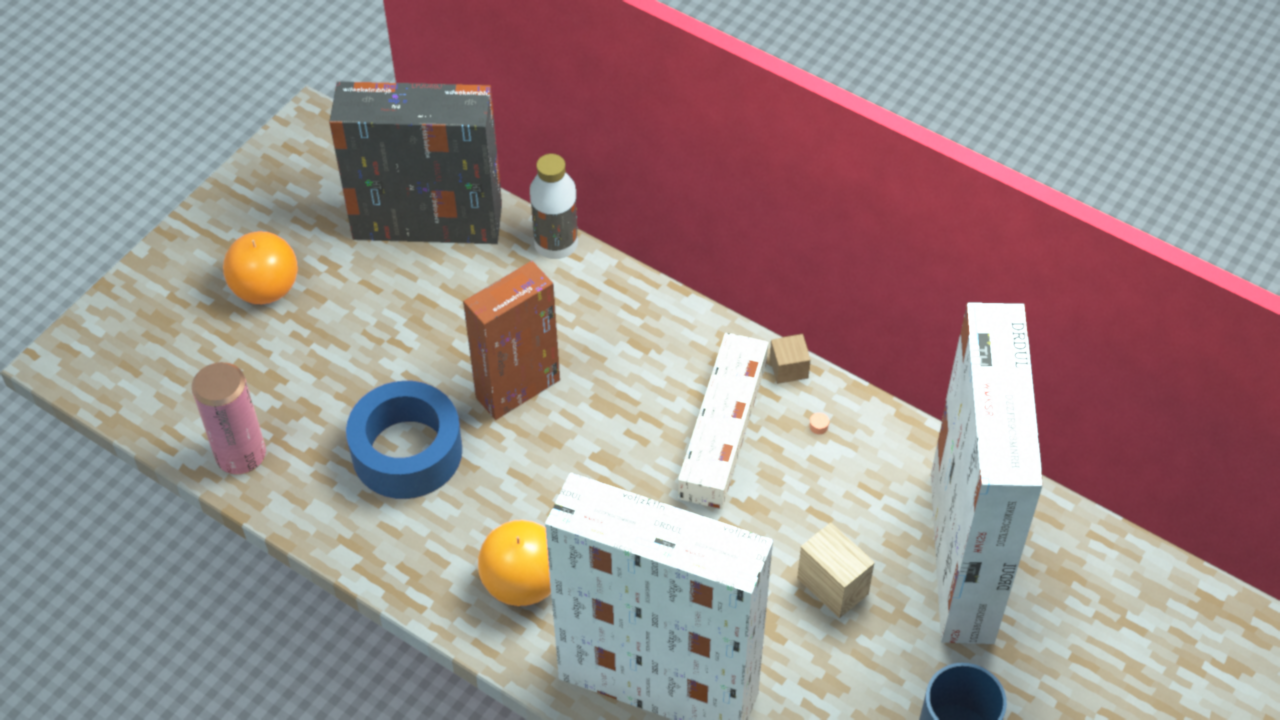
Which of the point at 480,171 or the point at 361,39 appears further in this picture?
the point at 361,39

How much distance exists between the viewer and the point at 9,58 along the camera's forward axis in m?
3.33

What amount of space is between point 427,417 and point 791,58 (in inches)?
58.25

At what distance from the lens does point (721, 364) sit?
2052 millimetres

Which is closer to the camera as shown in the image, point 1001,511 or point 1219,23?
point 1001,511

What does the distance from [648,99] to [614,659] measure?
0.73m

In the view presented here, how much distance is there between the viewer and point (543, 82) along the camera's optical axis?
2.34 meters

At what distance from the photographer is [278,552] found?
1.98m

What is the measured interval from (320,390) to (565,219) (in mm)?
324

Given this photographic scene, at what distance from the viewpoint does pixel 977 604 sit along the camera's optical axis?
1.84 metres

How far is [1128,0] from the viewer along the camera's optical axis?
339.3 centimetres

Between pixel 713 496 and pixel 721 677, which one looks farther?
pixel 713 496

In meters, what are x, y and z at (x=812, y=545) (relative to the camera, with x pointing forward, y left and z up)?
(1.895, -0.168, -0.180)

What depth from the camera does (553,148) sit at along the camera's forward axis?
7.975 ft

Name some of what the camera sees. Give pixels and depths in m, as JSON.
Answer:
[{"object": "box", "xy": [723, 421], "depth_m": 2.010}]

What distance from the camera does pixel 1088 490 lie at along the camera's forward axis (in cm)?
227.2

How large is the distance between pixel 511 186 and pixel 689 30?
1.672ft

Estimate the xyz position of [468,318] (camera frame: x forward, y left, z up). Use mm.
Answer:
(1951, 172, 42)
